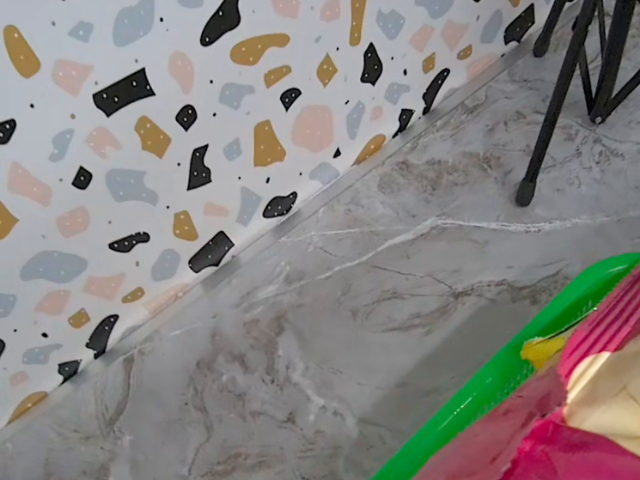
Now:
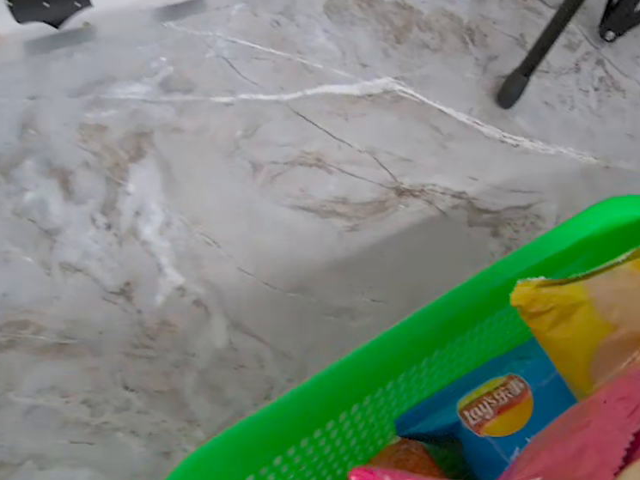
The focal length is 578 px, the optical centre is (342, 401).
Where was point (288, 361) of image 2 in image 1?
[401, 436]
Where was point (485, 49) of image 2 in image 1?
[501, 168]
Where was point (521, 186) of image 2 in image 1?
[549, 260]
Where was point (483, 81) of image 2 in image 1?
[503, 192]
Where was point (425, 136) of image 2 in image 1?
[467, 249]
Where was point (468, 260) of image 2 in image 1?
[516, 328]
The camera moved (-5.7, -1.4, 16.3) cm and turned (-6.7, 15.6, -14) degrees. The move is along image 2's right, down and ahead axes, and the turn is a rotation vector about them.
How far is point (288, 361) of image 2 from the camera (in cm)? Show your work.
Same point in image 1: (401, 436)
Lens distortion: small
Without the rotation = (401, 436) rotated by (6.7, -15.6, 14) degrees = (242, 363)
Parallax in x = 242 − 288 = -46 px
Pixels from centre = 242 − 342 = -100 px
Depth = (focal length × move right − pixels from centre × move ahead) / parallax = (578 × (-5.7) − (-100) × 16.3) / (-46) = (-3294.6 − (-1630)) / (-46) = -1664.6 / (-46) = 36.2 cm
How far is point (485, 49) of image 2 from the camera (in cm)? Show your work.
Same point in image 1: (501, 168)
Lens distortion: small, but non-square pixels can throw off triangulation
Depth by eye ≈ 49.9 cm
